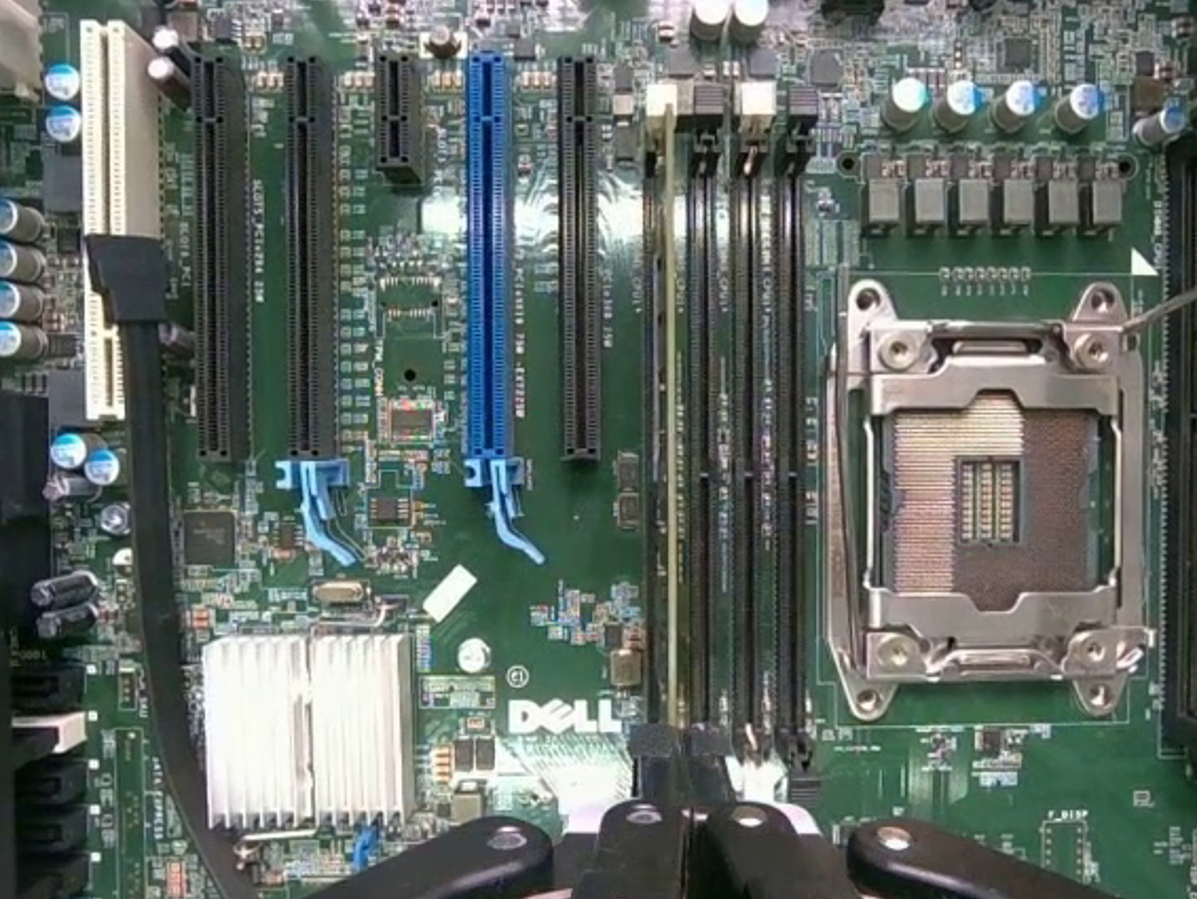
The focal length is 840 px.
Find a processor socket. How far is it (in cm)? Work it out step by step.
Pixel: (984, 438)
Endpoints: (980, 321), (989, 679)
Size in pixels = sqrt((989 - 980)**2 + (679 - 321)**2) = 358 px
Real size ~ 8.3 cm
Depth = focal length * real size / size in pixels = 840 * 8.3 / 358 = 19.5 cm
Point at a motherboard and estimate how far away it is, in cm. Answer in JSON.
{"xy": [641, 322], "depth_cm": 19.4}
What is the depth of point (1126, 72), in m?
0.196
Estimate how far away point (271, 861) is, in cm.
19.4
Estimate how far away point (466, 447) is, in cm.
19.2
